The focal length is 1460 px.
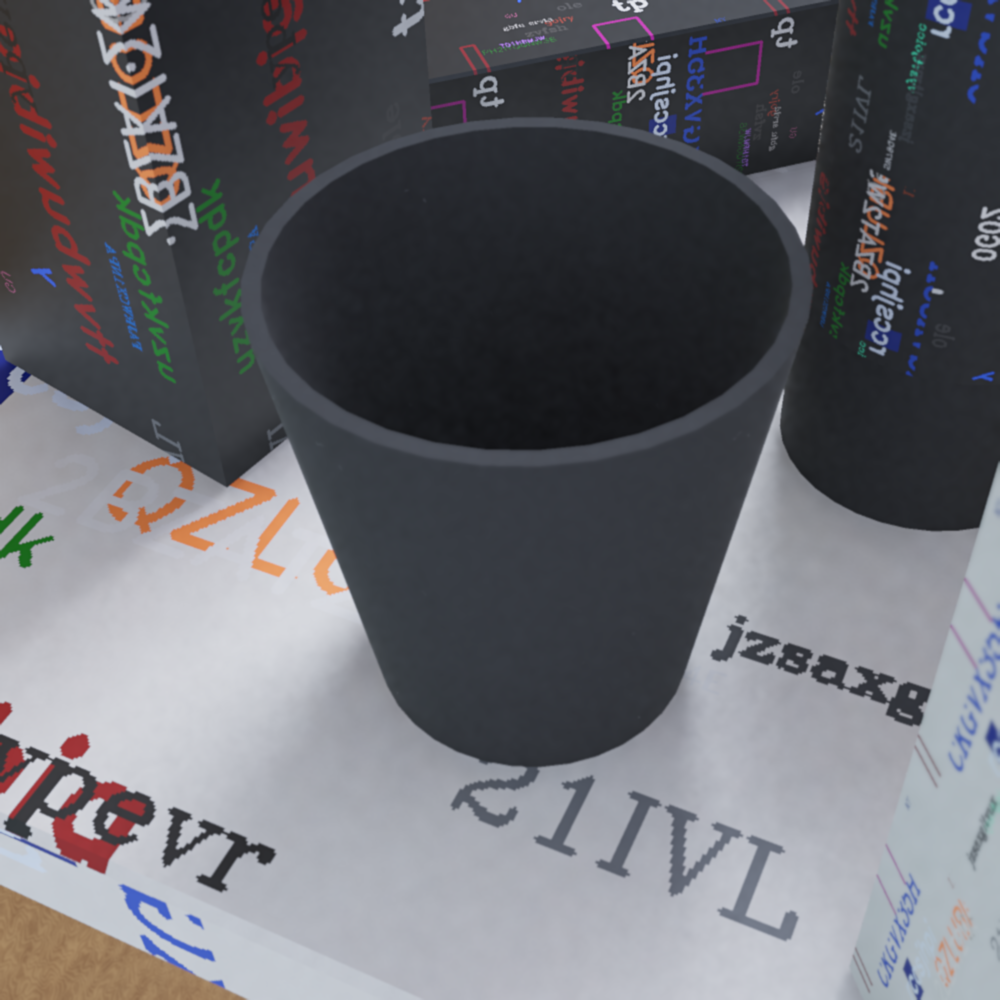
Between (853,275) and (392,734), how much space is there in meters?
0.12

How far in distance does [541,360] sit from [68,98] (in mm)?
98

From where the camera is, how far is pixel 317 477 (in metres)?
0.22

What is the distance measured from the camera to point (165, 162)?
26.0cm

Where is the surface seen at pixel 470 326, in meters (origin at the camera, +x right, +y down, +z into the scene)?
(-0.005, -0.032, 0.271)

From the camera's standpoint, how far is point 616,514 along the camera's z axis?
0.20 metres

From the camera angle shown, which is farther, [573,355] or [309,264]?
[573,355]

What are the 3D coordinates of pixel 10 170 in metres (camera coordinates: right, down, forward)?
(-0.097, -0.066, 0.290)

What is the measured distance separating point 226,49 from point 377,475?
0.333 feet

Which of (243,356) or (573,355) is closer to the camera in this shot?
(573,355)

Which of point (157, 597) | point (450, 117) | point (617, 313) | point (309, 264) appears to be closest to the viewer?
point (309, 264)

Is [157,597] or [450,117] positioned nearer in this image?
[157,597]

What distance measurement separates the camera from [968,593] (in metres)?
0.17

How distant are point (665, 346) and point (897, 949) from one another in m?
0.11

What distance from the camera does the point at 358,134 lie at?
11.83 inches

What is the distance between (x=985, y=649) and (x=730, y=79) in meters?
0.24

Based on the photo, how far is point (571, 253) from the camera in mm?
263

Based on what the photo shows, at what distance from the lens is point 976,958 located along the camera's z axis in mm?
184

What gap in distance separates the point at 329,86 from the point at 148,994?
672mm

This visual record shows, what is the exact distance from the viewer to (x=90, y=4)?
24.0 centimetres

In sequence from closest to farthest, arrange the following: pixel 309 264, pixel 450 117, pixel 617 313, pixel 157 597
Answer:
pixel 309 264
pixel 617 313
pixel 157 597
pixel 450 117

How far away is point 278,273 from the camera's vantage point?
23.0 centimetres

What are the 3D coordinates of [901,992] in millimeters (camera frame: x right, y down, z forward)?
(59, 72, 213)
